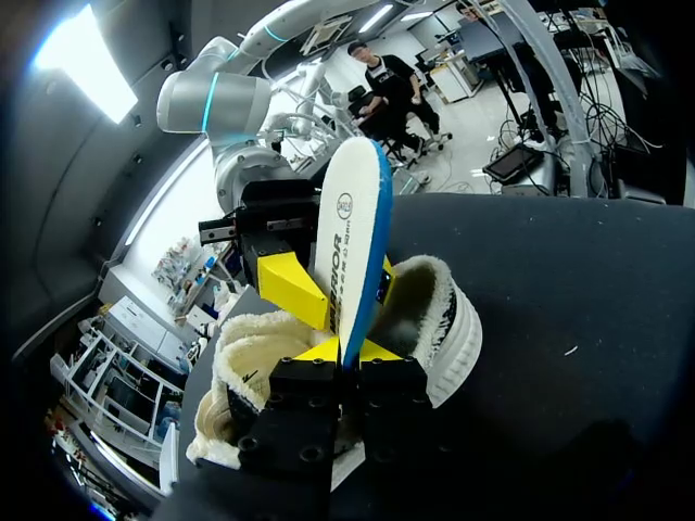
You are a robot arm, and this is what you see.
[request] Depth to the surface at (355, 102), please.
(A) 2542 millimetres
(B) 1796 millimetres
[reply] (A)
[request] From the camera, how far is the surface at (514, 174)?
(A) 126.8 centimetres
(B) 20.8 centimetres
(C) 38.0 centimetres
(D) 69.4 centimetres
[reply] (D)
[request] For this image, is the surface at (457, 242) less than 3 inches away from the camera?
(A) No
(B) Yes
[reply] (A)
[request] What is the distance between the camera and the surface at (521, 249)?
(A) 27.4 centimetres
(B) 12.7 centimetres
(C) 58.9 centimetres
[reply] (B)
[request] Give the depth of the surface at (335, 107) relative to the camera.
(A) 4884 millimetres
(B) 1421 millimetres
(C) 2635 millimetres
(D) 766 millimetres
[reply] (B)
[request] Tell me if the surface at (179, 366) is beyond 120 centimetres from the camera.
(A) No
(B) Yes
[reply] (B)
